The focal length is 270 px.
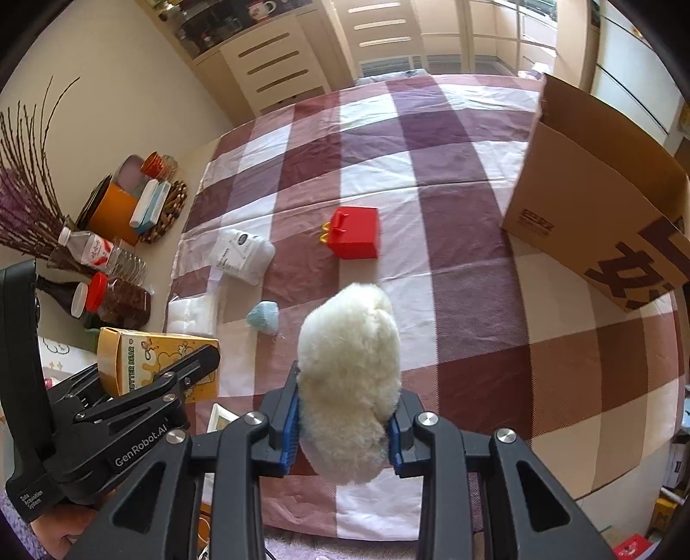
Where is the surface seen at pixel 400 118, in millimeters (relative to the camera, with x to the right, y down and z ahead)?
(106, -314, 376)

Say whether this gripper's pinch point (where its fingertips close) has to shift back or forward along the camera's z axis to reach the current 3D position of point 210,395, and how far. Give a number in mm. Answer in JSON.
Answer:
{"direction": "forward", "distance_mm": 38}

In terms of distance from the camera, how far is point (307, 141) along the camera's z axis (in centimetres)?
41.9

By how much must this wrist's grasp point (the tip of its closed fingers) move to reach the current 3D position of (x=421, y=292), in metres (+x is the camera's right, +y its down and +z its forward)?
(0.088, -0.043, 0.149)

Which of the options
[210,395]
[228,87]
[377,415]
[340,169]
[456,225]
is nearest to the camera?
[377,415]

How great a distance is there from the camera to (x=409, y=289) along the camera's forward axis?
0.930ft

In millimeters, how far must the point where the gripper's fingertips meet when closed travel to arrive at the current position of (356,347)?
52

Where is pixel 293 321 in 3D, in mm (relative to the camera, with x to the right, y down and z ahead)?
(-54, 27, 312)

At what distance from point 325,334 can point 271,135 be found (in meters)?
0.534

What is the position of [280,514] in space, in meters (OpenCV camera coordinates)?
(-0.071, 0.261, 0.236)

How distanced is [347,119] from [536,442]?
568 mm

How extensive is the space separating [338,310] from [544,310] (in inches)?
10.48

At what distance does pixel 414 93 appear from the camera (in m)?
0.395

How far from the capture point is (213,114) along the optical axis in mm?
943

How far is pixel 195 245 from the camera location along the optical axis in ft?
1.364

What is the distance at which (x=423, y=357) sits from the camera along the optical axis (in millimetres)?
257

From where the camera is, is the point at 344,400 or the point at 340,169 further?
the point at 340,169

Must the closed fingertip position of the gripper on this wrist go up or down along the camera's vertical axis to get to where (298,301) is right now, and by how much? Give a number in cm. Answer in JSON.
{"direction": "up", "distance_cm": 3.2}

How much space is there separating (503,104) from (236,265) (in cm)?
55.1

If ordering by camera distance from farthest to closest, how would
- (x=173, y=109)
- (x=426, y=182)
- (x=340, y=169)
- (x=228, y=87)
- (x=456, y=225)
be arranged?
(x=228, y=87)
(x=173, y=109)
(x=340, y=169)
(x=426, y=182)
(x=456, y=225)

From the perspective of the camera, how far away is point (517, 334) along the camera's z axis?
0.232m

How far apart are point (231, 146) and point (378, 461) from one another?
646 millimetres

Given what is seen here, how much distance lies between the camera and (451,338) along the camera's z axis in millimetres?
254

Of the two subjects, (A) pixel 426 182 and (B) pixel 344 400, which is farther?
(A) pixel 426 182

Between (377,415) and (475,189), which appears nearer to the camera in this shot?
(377,415)

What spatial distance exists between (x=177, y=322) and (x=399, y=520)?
1.255 ft

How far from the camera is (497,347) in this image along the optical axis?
0.773 feet
